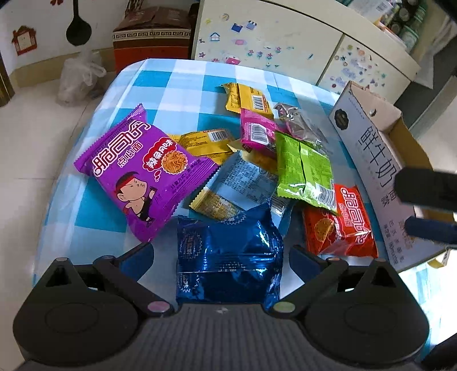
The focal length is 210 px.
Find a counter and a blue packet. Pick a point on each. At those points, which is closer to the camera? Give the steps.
Counter: pixel (183, 74), depth: about 30.5 cm
Blue packet: pixel (228, 257), depth: about 12.1 cm
Compare the depths: 12.1 < 30.5
Closer: blue packet
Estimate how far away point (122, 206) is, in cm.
15.9
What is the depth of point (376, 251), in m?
0.172
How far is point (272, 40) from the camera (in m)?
0.301
